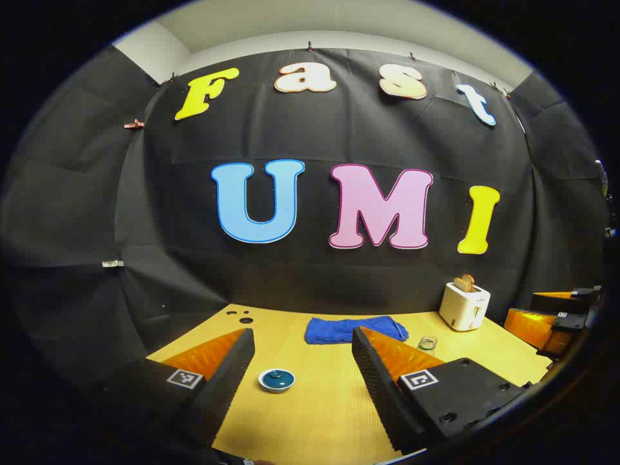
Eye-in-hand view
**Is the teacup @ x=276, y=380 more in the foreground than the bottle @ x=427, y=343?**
no

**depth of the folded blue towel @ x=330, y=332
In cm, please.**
61.1 centimetres

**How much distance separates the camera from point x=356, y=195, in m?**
0.644 metres

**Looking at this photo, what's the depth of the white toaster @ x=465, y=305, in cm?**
52.2 centimetres

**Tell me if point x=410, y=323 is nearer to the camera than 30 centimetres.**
no

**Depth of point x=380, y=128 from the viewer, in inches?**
23.5 inches

